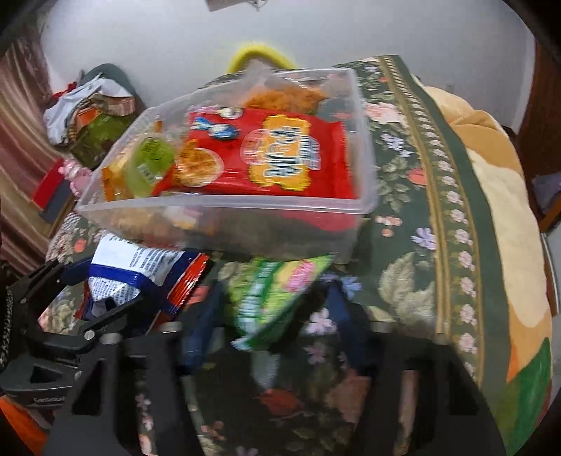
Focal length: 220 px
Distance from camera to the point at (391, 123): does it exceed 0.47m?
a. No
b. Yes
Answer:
a
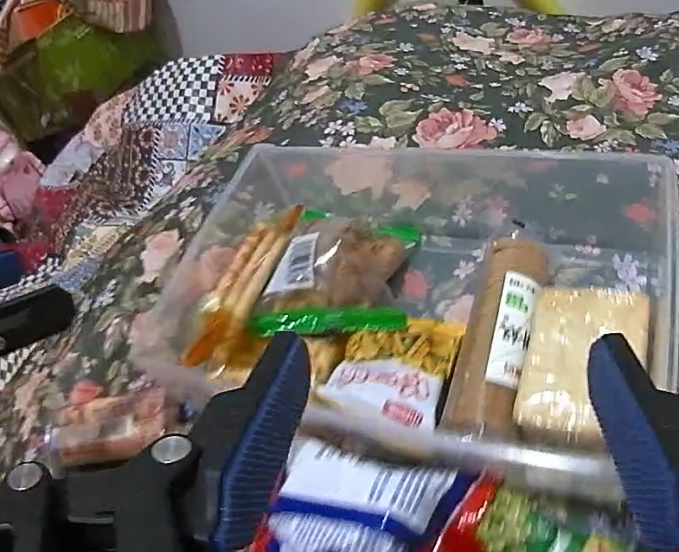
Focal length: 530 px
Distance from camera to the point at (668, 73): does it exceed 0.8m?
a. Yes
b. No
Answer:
b
